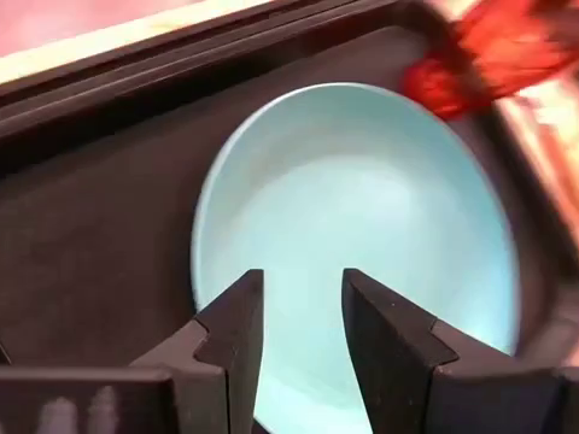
In the direction the fingers point, how far is the tray at pixel 40,230 ahead of the jaws?
[A] 4.1 in
[B] 2.0 in

A

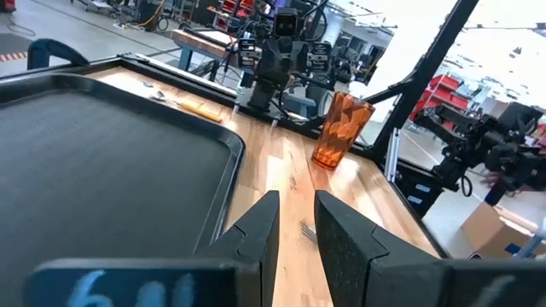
In the direction the fingers point, how far is the tray at pixel 120,166 ahead of the jaws?
[A] 6.1 in
[B] 4.0 in
[C] 9.2 in
[D] 2.7 in

C

